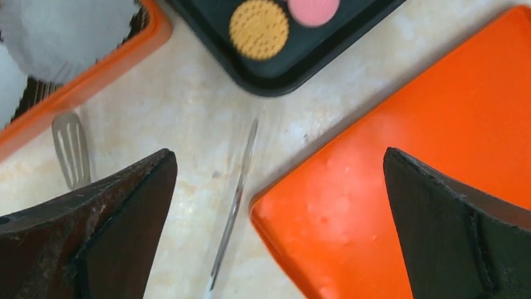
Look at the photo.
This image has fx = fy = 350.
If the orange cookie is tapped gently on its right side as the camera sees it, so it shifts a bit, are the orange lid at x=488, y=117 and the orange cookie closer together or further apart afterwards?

Further apart

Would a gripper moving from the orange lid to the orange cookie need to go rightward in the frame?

No

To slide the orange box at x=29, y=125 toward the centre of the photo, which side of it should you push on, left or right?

Left

